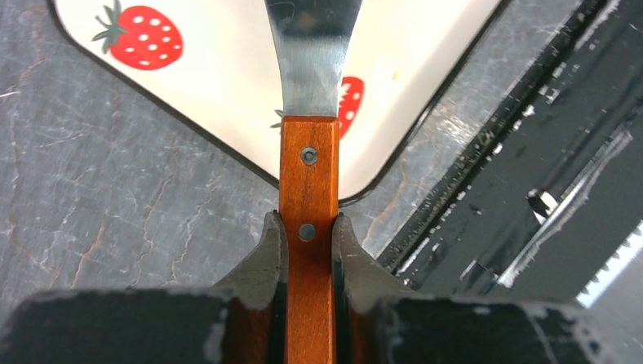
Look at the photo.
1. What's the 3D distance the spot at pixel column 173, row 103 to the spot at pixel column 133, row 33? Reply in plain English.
Straight-line distance, the spot at pixel column 173, row 103 to the spot at pixel column 133, row 33: 5.6 centimeters.
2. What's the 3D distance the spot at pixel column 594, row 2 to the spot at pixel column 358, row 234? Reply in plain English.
Straight-line distance, the spot at pixel column 594, row 2 to the spot at pixel column 358, row 234: 22.5 centimeters.
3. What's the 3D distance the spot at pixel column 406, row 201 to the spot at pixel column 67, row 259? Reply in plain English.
Straight-line distance, the spot at pixel column 406, row 201 to the spot at pixel column 67, row 259: 26.6 centimeters.
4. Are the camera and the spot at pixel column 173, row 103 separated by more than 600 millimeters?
No.
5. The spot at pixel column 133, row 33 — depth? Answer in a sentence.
In camera coordinates, the spot at pixel column 133, row 33 has a depth of 24.8 centimeters.
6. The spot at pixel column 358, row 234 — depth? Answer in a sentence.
The spot at pixel column 358, row 234 has a depth from the camera of 26.2 centimeters.
